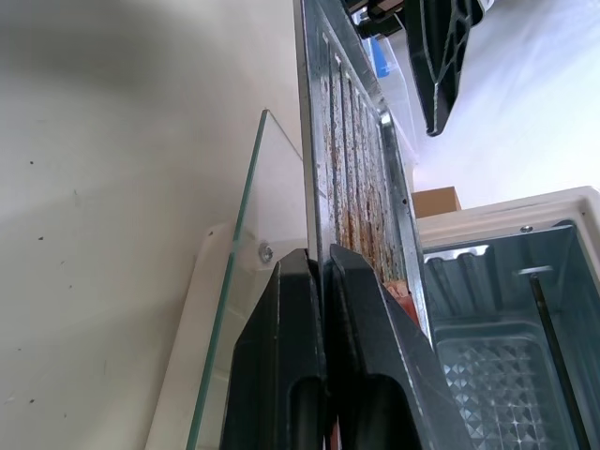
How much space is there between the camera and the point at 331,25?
0.163 m

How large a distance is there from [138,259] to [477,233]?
24.4 centimetres

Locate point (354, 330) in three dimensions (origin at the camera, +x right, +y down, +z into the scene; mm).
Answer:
(10, 18, 62)

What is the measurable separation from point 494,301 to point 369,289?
0.339 metres

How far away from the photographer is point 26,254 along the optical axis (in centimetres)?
12.9

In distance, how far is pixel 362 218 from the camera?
0.519 feet

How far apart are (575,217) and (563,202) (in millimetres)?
13

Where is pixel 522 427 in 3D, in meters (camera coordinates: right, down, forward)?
(0.203, 0.181, 0.327)

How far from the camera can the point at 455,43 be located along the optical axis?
0.133 metres

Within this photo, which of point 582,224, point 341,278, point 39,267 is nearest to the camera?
point 341,278

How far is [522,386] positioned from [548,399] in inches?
0.85

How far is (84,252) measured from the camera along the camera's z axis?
0.147 metres

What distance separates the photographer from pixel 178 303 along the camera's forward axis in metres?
0.175

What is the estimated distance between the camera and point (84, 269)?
145 mm

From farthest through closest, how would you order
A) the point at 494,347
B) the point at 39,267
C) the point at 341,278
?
the point at 494,347
the point at 39,267
the point at 341,278

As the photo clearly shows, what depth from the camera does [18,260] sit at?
12.6cm

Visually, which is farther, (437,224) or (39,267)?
(437,224)

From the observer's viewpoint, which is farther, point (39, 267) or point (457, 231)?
point (457, 231)

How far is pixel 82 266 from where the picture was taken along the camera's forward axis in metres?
0.144

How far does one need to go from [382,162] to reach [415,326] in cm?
16.4

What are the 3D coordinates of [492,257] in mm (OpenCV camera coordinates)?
(161, 27, 301)

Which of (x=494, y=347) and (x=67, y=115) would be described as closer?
(x=67, y=115)

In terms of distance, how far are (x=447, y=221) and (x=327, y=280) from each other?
0.811 ft
